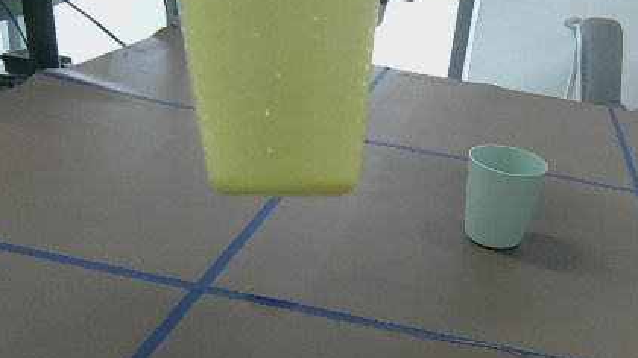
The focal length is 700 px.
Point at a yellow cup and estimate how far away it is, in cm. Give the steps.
Pixel: (277, 15)
Edges: (189, 69), (369, 69)
Size in pixels = 369 - 189 = 180 px
True size ≈ 7.1 cm
Distance from the camera = focal length * true size / size in pixels = 700 * 7.1 / 180 = 27.6 cm
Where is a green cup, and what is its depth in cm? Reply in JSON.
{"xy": [506, 176], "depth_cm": 64.2}
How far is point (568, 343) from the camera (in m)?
0.559
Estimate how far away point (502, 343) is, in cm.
54.5
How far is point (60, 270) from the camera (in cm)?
54.3
